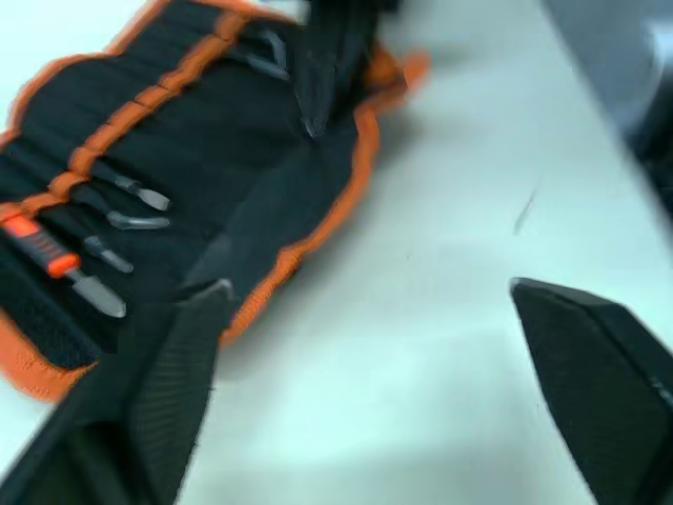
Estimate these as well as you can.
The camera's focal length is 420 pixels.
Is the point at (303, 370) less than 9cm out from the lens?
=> nope
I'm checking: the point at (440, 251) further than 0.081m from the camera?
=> yep
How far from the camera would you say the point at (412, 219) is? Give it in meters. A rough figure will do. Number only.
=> 0.16
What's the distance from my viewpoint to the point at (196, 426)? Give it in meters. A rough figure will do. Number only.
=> 0.08
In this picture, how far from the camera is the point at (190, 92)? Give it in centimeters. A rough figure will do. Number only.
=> 22
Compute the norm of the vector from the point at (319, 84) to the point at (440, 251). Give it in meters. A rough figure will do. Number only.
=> 0.09
